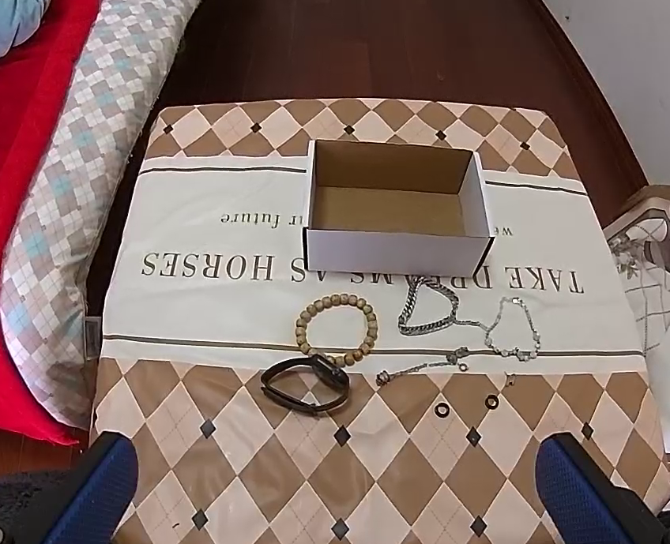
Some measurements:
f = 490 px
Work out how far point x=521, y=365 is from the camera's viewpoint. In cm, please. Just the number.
44.9
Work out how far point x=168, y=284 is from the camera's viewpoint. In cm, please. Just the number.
48.4
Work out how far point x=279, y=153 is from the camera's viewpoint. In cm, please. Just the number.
58.6
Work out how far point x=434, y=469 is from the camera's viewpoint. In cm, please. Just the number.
39.6
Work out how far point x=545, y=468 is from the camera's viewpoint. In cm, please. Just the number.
10.5
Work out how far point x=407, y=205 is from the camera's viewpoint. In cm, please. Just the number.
54.7
